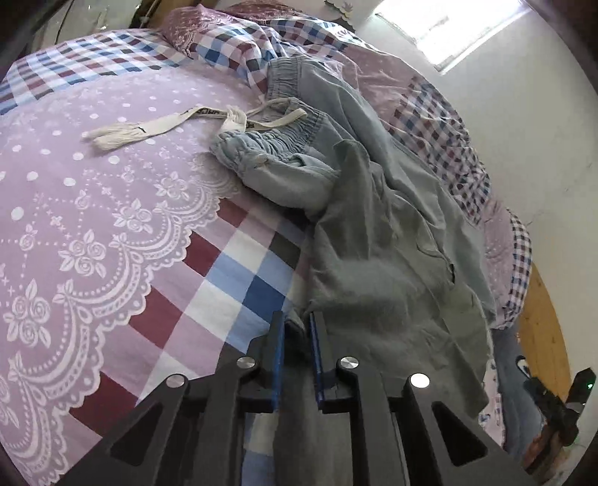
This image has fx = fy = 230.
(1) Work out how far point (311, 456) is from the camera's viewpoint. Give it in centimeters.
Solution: approx. 8.0 cm
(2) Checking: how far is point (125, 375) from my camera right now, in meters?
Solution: approx. 0.061 m
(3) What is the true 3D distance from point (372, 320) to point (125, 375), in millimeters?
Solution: approx. 149 mm
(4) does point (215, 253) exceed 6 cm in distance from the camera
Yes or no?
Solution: yes
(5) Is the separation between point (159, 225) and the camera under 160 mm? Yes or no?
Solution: yes
